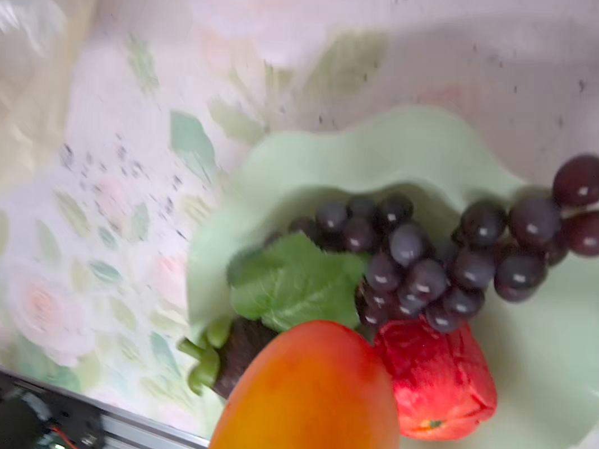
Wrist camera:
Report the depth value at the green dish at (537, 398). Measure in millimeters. 190 mm
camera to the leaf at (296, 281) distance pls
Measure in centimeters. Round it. 20 cm
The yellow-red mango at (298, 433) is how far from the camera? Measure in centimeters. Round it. 7 cm
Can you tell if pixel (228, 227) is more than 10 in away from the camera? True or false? False
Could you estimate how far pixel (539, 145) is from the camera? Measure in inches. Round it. 8 in
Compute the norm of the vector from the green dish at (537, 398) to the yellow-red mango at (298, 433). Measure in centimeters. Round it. 18 cm
